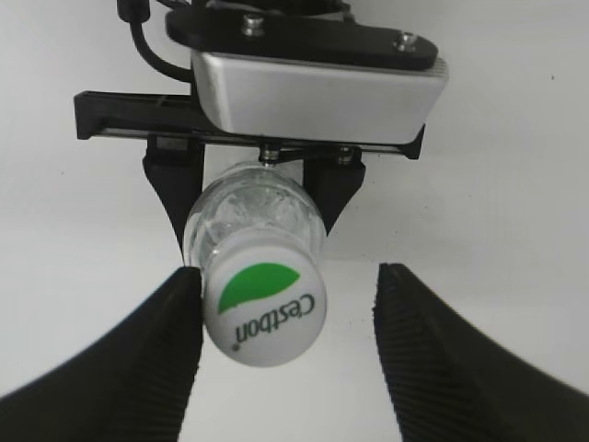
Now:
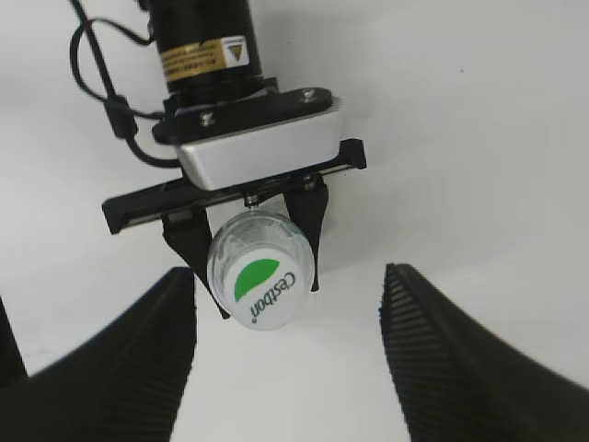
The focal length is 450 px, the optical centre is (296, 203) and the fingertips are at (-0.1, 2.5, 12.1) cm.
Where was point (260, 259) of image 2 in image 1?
[271, 262]
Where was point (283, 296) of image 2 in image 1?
[290, 326]
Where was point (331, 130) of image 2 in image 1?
[421, 103]
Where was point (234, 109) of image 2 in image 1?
[293, 26]
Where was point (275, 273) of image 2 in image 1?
[287, 290]
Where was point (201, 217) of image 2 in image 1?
[198, 156]
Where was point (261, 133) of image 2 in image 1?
[321, 73]
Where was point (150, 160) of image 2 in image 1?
[154, 61]
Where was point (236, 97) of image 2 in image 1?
[295, 11]
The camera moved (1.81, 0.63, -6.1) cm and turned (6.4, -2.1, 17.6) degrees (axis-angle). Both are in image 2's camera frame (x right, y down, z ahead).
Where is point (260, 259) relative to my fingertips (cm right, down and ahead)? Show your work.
Match in image 1: (271, 262)
Lens distortion: small
With the camera's turn undone = (271, 262) rotated by (-6.4, 2.1, -17.6) degrees = (314, 316)
Parallax in y = 316 - 259 = 57 px
Pixels from centre = 316 - 203 = 113 px
Depth = (focal length * move down - pixels from centre * move ahead) / parallax = (450 * 0.63 - 113 * (-6.1)) / 57 = (283.5 - (-689.3)) / 57 = 972.8 / 57 = 17.1 cm
Right of the camera = (x - centre x) * depth / focal length = (260 - 296) * 17.1 / 450 = -1.4 cm
Down from the camera = (y - centre y) * depth / focal length = (259 - 203) * 17.1 / 450 = 2.1 cm
Offset = (right, down, depth) - fingertips = (-1.4, 2.1, 17.1) - (-0.1, 2.5, 12.1) = (-1.3, -0.4, 5.0) cm
Between the fingers? no
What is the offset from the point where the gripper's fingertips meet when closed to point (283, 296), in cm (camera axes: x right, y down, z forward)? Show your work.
Match in image 1: (290, 326)
Lens distortion: small
With the camera's turn undone = (290, 326) rotated by (-6.4, 2.1, -17.6) degrees = (353, 375)
Parallax in y = 375 - 296 = 79 px
Pixels from centre = 375 - 203 = 172 px
Depth = (focal length * move down - pixels from centre * move ahead) / parallax = (450 * 0.63 - 172 * (-6.1)) / 79 = (283.5 - (-1049.2)) / 79 = 1332.7 / 79 = 16.9 cm
Right of the camera = (x - centre x) * depth / focal length = (283 - 296) * 16.9 / 450 = -0.5 cm
Down from the camera = (y - centre y) * depth / focal length = (296 - 203) * 16.9 / 450 = 3.5 cm
Offset = (right, down, depth) - fingertips = (-0.5, 3.5, 16.9) - (-0.1, 2.5, 12.1) = (-0.4, 1.0, 4.8) cm
Between the fingers? no
